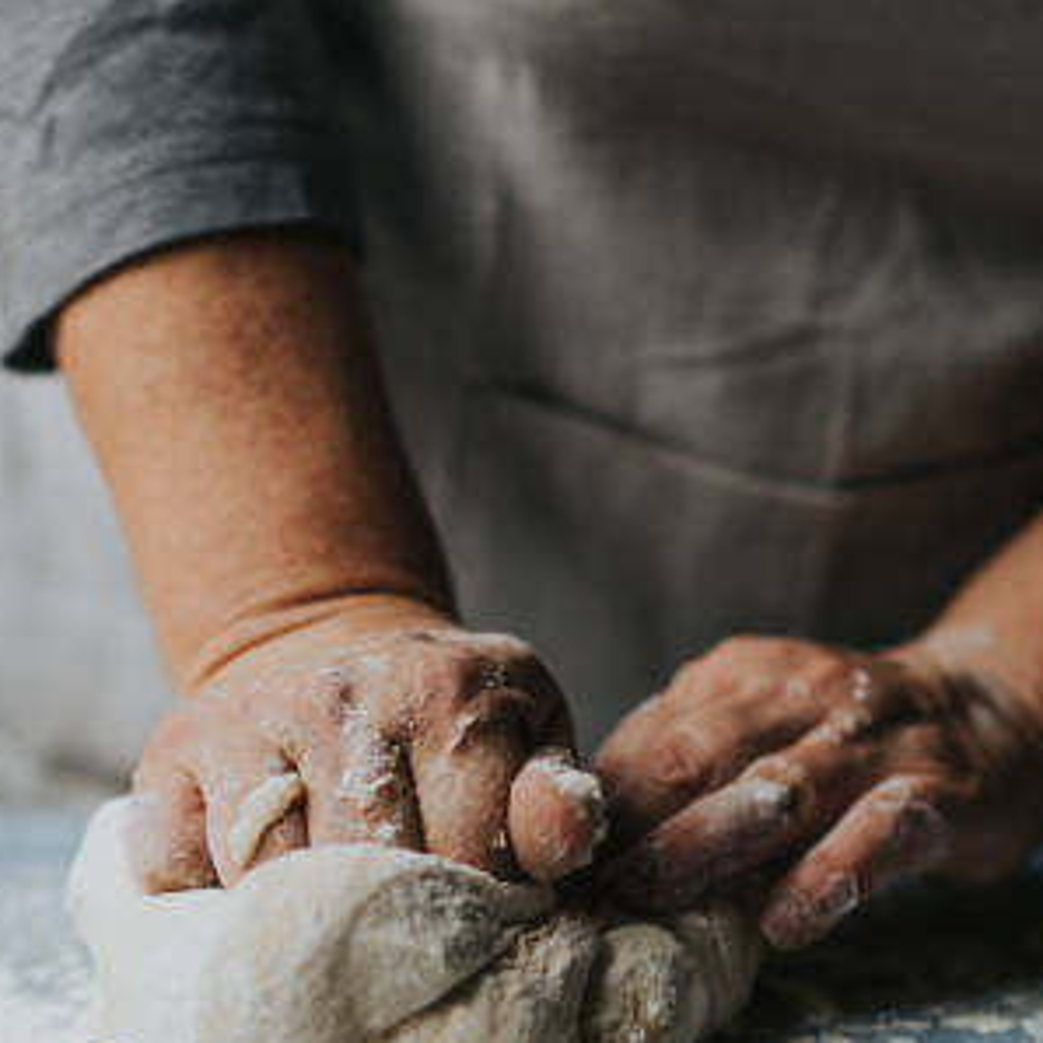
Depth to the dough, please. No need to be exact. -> about 1.18 m
